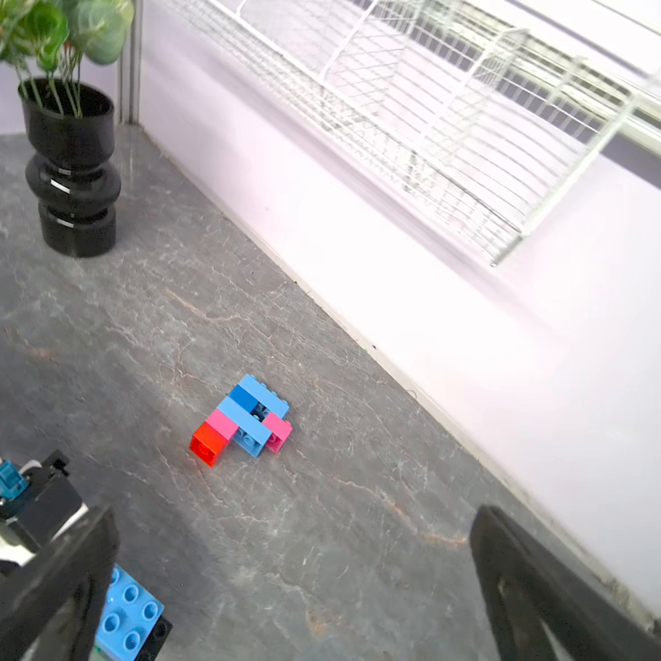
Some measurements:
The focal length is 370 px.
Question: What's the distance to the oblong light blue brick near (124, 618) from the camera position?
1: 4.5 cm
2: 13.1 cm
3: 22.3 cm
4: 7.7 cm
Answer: 3

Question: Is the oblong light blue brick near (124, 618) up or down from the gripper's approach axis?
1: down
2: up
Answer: 1

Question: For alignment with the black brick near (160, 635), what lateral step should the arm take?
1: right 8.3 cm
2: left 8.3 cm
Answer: 2

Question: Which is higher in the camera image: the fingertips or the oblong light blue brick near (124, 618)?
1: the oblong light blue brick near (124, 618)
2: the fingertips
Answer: 2

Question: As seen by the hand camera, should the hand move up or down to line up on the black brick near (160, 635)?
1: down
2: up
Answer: 1

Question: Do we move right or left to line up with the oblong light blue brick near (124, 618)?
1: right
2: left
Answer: 2

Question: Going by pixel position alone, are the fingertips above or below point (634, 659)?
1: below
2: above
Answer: 2

